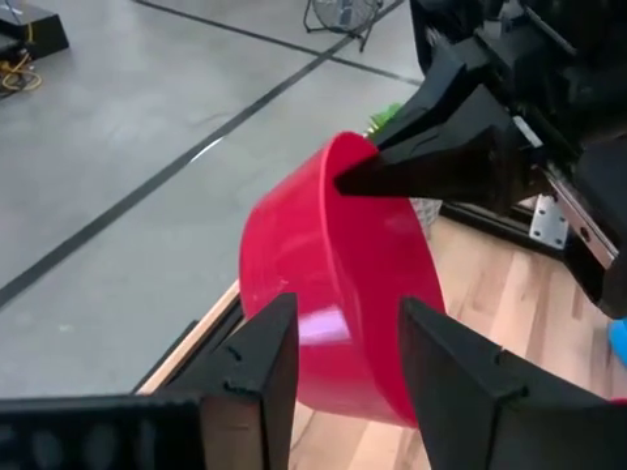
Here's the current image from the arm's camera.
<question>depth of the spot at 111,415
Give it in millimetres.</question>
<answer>35mm.</answer>
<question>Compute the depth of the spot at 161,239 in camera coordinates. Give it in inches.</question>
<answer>67.7in.</answer>
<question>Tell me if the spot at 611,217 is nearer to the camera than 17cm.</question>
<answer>Yes.</answer>
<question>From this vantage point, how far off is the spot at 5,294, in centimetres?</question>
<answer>150.7cm.</answer>
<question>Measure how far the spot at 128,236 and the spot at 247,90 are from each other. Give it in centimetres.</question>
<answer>126.8cm.</answer>
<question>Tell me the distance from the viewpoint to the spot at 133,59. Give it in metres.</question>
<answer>2.805m.</answer>
